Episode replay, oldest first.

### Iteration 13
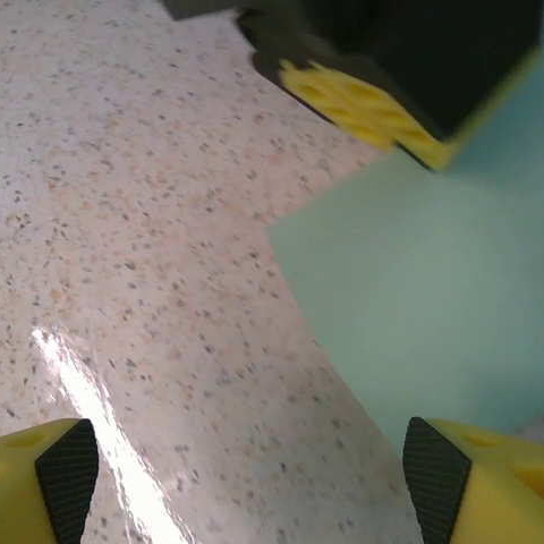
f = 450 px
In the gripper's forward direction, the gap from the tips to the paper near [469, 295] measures 6 centimetres.

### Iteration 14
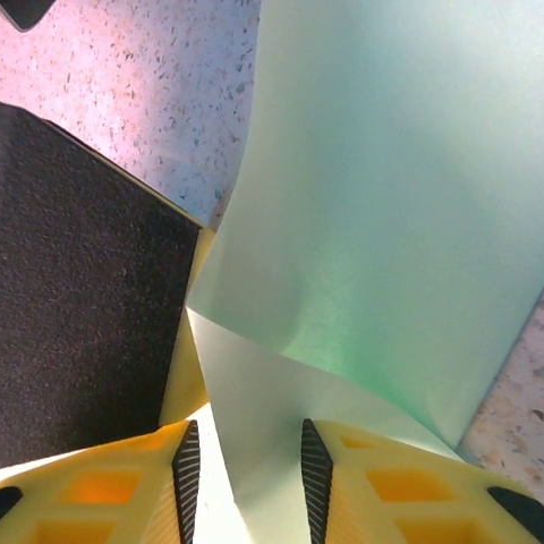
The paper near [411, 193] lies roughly 7 centimetres from the fingertips.

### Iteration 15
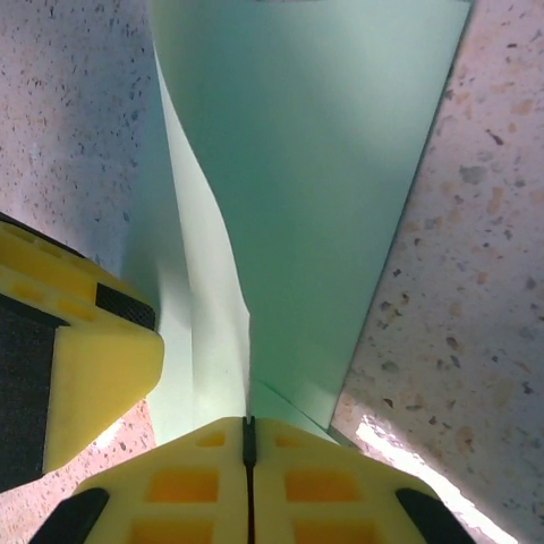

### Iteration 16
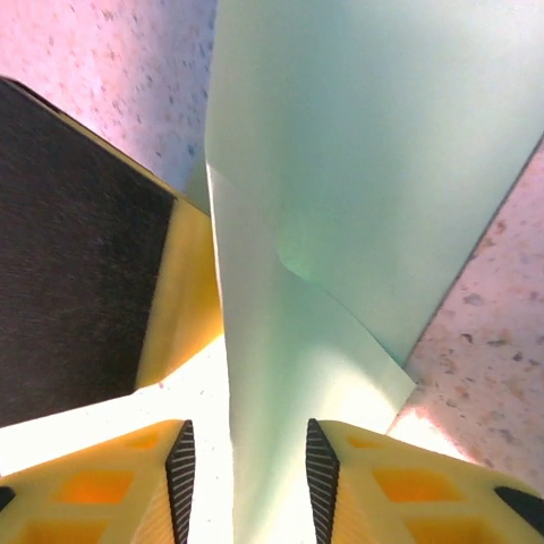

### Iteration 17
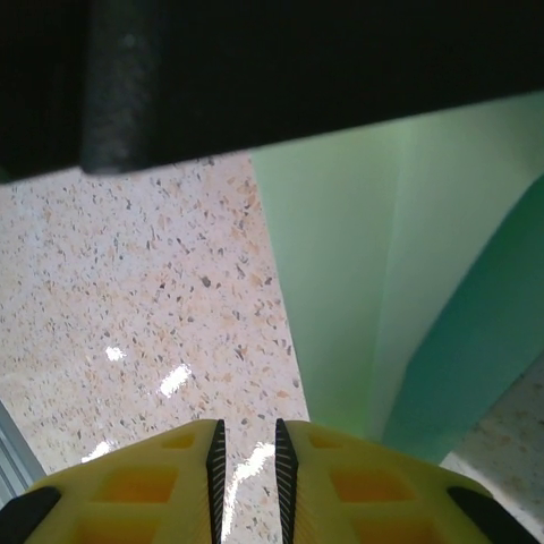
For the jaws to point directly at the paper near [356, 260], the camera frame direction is up.
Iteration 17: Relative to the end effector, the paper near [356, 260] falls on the right.

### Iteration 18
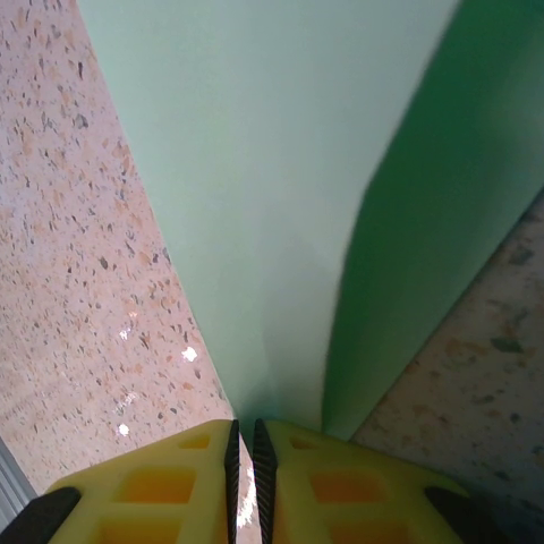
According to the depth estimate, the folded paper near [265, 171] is 7 centimetres from the camera.
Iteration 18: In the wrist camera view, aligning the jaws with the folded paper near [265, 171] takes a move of 0 centimetres to the right and 6 centimetres up.
